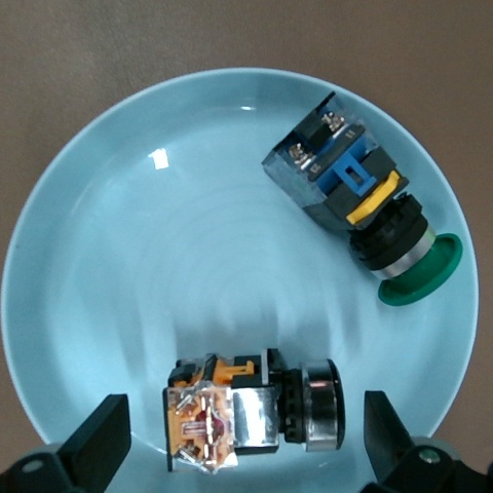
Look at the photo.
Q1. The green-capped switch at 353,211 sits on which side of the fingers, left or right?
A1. For the green-capped switch at 353,211, it's right.

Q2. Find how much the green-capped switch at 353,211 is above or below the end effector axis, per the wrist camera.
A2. That's 7.8 cm up, gripper frame.

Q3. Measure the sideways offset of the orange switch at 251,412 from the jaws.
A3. Looks like 0.2 cm to the right.

